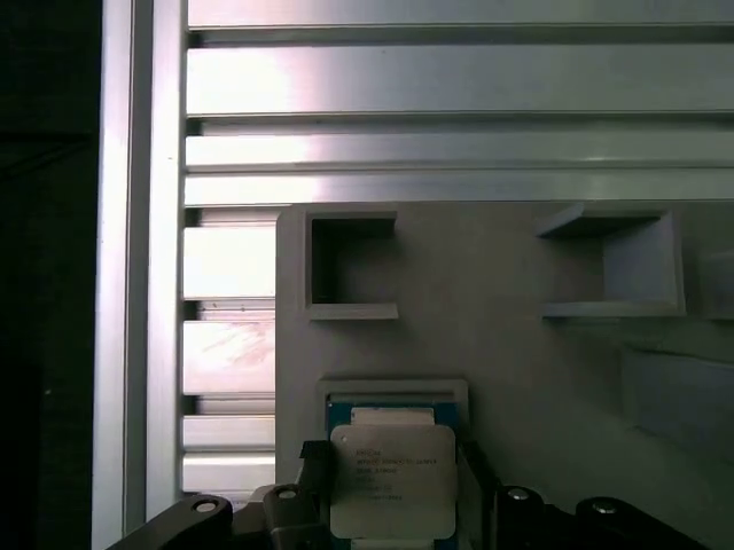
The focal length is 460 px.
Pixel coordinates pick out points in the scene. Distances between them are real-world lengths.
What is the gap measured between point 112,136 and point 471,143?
0.513 feet

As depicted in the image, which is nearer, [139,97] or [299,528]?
[299,528]

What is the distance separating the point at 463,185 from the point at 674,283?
0.087 m

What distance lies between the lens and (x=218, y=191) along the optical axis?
19.7cm

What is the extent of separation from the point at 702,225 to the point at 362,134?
149 millimetres

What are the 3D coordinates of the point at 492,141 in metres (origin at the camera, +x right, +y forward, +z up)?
(0.056, 0.198, 0.060)

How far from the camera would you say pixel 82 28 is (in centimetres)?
106.7

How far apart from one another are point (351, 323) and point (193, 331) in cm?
6.8

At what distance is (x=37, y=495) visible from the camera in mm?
1000

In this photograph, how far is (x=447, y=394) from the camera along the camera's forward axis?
0.549ft

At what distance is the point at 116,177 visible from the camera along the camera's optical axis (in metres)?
0.195

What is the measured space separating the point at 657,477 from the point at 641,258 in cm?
9.3

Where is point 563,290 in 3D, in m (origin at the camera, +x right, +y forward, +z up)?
(0.082, 0.186, -0.004)

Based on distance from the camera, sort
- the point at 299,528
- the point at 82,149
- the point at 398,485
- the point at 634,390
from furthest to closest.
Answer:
1. the point at 82,149
2. the point at 634,390
3. the point at 398,485
4. the point at 299,528

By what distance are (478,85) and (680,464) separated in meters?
0.179

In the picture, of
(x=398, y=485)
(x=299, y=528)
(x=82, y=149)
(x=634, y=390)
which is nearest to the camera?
(x=299, y=528)

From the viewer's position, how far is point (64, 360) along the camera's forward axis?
1.023 meters

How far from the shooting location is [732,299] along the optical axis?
6.88 inches

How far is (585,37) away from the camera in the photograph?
0.660 feet

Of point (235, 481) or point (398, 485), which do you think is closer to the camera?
point (398, 485)

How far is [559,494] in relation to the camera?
181 mm

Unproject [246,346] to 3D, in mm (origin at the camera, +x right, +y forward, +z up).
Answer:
(-50, 192, -28)
